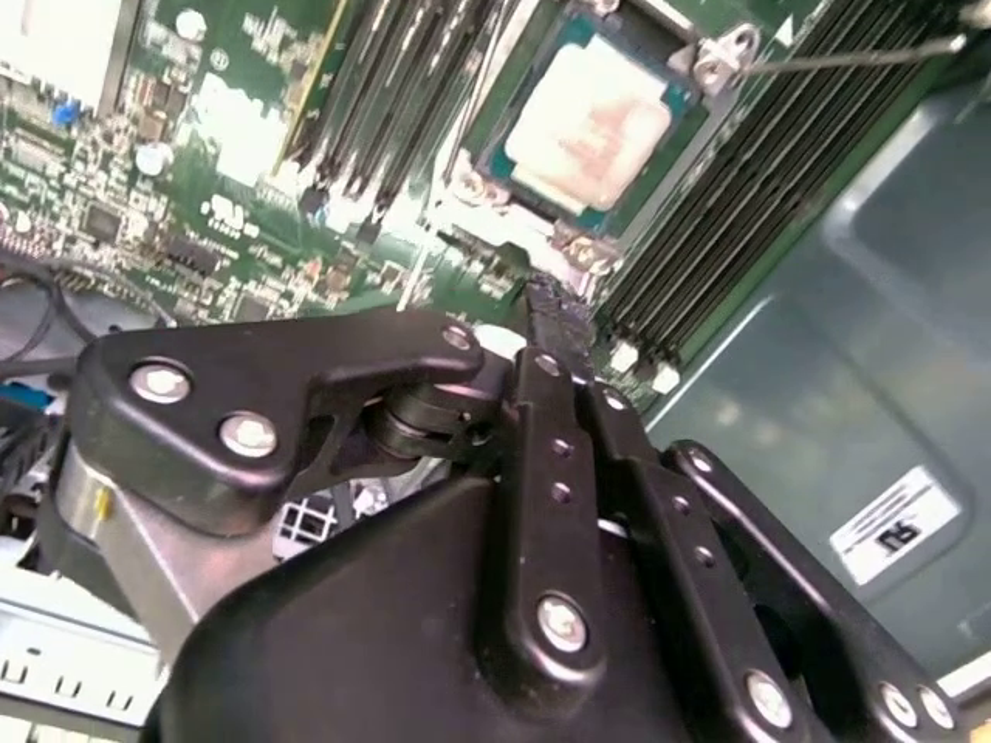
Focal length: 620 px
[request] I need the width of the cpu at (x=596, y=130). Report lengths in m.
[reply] about 0.043 m
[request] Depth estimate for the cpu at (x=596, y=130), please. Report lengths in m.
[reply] about 0.196 m
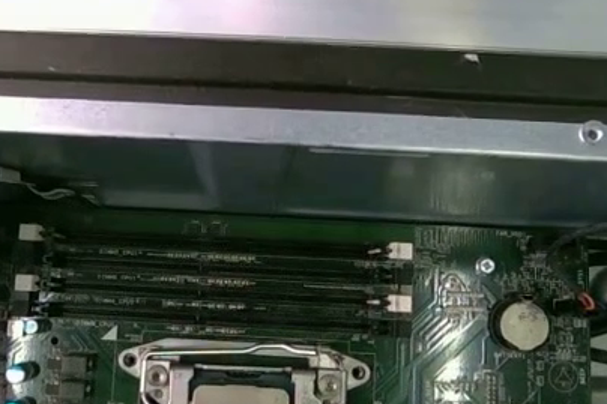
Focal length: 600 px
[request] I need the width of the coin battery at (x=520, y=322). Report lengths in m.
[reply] about 0.024 m
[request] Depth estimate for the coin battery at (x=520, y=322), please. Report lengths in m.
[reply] about 0.241 m
